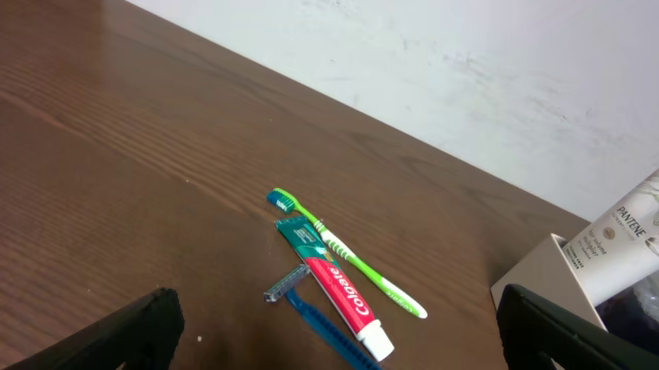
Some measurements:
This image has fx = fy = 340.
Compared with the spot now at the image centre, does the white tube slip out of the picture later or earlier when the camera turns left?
earlier
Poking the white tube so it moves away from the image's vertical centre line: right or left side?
left
